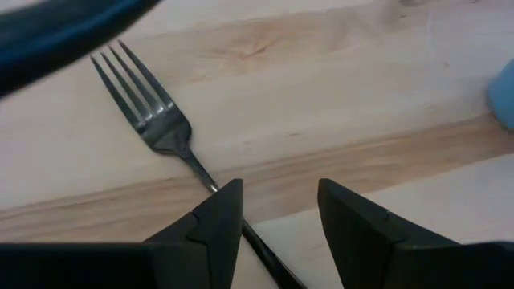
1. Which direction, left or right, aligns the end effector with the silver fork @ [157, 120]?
It's left for the silver fork @ [157, 120].
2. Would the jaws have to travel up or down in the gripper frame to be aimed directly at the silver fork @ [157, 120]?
The gripper should go up.
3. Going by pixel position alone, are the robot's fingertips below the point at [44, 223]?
No.
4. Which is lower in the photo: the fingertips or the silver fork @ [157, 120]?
The fingertips are lower in the photo.
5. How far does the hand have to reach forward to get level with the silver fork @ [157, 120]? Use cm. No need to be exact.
The silver fork @ [157, 120] is 4 cm ahead.
